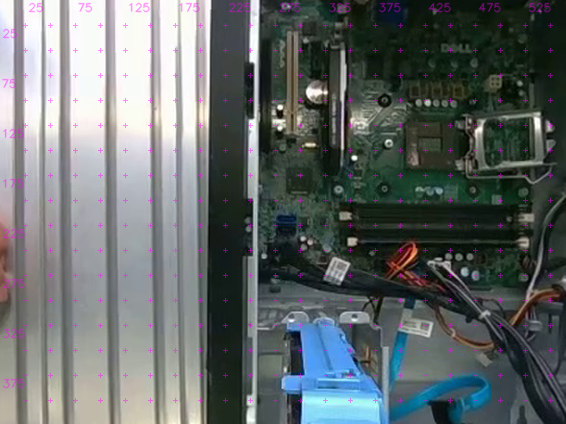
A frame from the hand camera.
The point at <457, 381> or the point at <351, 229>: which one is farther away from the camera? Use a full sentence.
Comparing the point at <351, 229> and the point at <457, 381>, the more distant object is the point at <351, 229>.
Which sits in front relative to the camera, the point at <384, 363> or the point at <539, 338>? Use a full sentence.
The point at <384, 363> and the point at <539, 338> differ in depth, and the closer of them is the point at <384, 363>.
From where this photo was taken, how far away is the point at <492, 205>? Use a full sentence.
The point at <492, 205> is at a depth of 445 mm.
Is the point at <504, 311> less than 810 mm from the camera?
yes
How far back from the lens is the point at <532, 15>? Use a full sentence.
The depth of the point at <532, 15> is 469 mm.
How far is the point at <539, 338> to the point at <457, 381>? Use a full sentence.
The distance from the point at <539, 338> to the point at <457, 381> is 111 mm.
